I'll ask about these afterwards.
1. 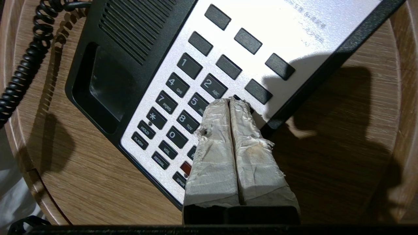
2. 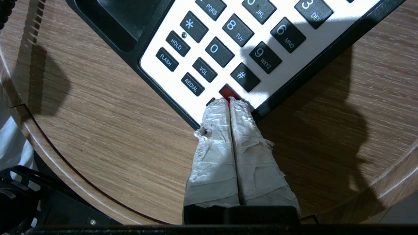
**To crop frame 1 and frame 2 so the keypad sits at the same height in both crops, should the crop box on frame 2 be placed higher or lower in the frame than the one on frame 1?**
Higher.

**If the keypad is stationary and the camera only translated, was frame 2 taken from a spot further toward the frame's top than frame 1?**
No.

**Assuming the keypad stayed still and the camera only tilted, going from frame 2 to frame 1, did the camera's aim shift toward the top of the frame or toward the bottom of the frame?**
Toward the top of the frame.

